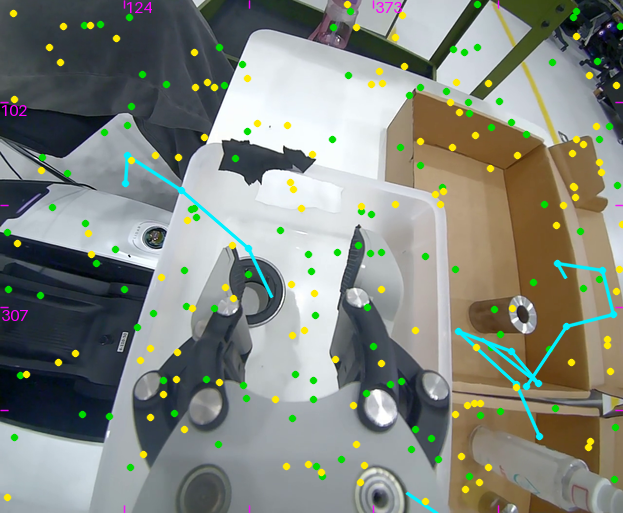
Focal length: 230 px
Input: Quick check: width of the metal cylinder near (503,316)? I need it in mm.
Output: 37
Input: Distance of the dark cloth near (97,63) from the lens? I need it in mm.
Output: 309
